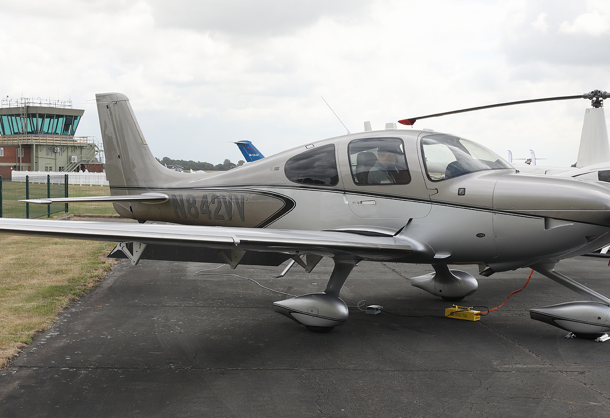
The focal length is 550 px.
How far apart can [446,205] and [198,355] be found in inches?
129

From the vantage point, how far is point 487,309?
7891 mm

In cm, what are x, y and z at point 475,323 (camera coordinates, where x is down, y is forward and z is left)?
(148, 724, -220)

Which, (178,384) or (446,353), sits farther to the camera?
(446,353)

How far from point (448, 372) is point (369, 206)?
2.34 metres

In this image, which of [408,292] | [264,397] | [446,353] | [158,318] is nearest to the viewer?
[264,397]

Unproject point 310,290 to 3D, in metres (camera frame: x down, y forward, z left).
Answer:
(1.36, 9.25, -0.09)

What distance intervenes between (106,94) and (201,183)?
131 inches

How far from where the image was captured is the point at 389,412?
4.30 metres

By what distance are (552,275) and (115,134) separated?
304 inches

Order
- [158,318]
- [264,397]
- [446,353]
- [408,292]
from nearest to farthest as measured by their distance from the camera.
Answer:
1. [264,397]
2. [446,353]
3. [158,318]
4. [408,292]

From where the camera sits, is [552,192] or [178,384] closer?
[178,384]

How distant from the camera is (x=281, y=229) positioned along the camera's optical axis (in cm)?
725

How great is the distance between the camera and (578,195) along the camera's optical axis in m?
6.06

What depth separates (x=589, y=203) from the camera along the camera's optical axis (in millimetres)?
5990

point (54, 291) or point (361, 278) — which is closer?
point (54, 291)

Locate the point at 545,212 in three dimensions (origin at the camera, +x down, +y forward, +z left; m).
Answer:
(0.04, 6.13, -2.60)

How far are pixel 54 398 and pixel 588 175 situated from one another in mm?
12441

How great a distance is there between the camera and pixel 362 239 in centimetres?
640

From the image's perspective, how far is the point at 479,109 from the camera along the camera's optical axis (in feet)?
31.2

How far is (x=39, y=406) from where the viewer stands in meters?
4.22

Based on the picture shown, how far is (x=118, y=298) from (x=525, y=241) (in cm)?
579

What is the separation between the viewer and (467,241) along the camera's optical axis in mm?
6440
